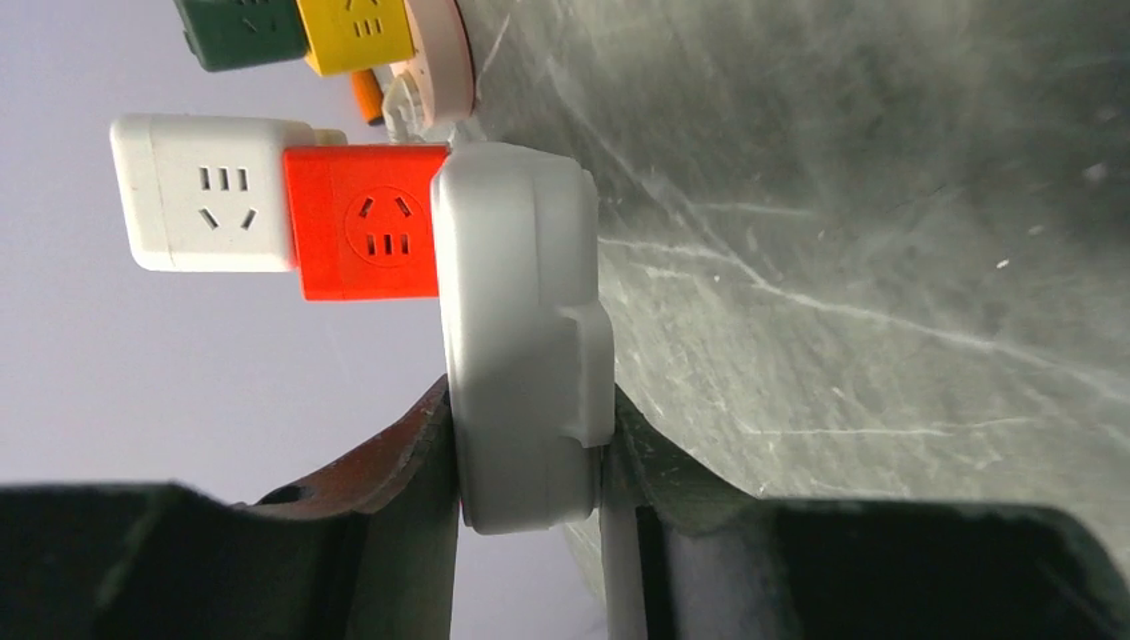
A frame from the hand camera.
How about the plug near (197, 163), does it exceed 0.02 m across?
Yep.
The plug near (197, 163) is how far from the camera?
The depth is 20.4 cm.
